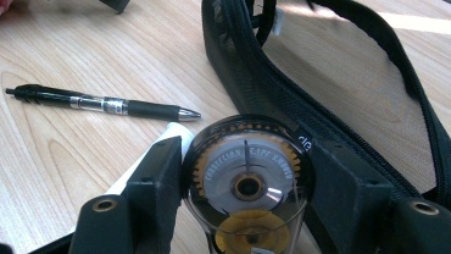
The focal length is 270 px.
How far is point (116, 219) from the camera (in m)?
0.063
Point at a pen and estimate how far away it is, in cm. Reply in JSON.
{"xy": [33, 94], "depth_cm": 19.6}
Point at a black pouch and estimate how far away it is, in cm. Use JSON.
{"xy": [363, 122], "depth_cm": 21.7}
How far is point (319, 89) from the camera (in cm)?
23.4
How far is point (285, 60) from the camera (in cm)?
25.3
